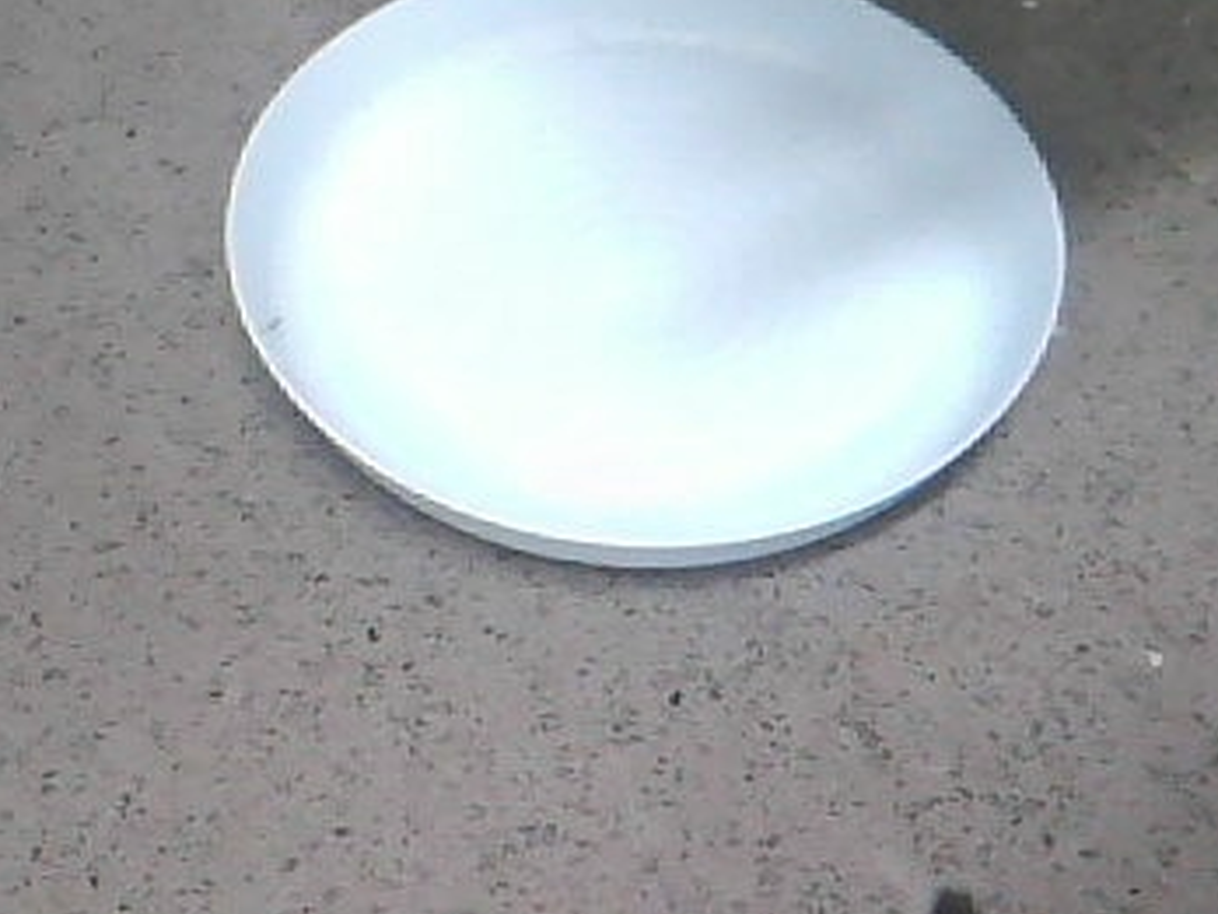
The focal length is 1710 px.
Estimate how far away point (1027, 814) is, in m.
0.323
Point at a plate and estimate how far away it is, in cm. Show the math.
Pixel: (652, 257)
Edges: (229, 259), (1062, 259)
Apparent size = 1062 - 229 = 833 px
Actual size: about 18.1 cm
Distance = focal length * actual size / apparent size = 1710 * 18.1 / 833 = 37.2 cm
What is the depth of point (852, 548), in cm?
35.5
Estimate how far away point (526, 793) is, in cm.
32.4
